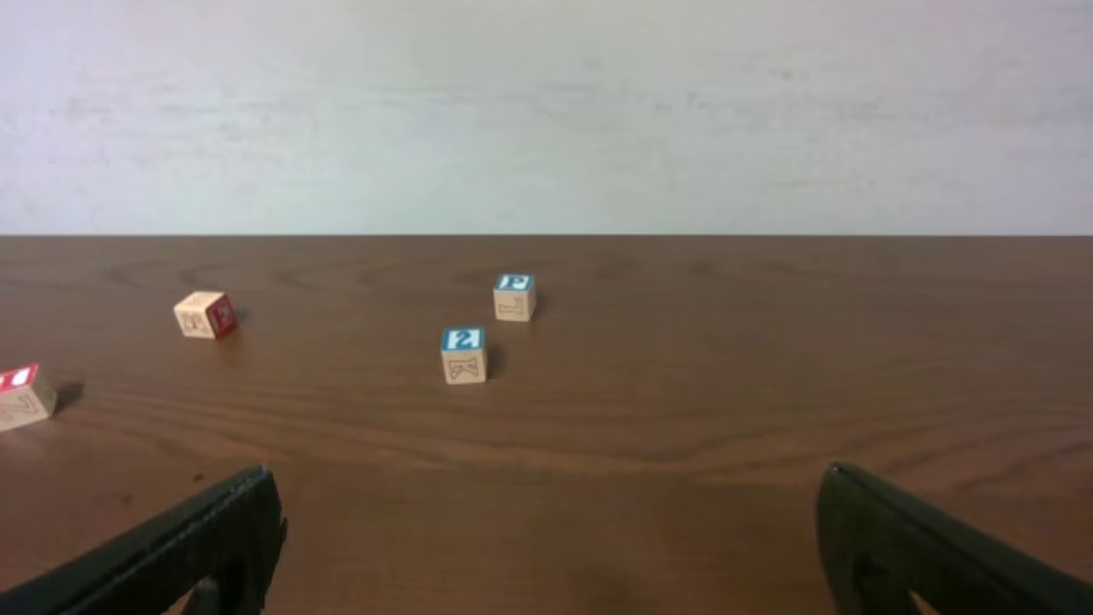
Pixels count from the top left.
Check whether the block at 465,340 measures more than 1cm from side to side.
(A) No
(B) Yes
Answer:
(B)
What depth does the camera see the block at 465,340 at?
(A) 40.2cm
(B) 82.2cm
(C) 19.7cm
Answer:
(A)
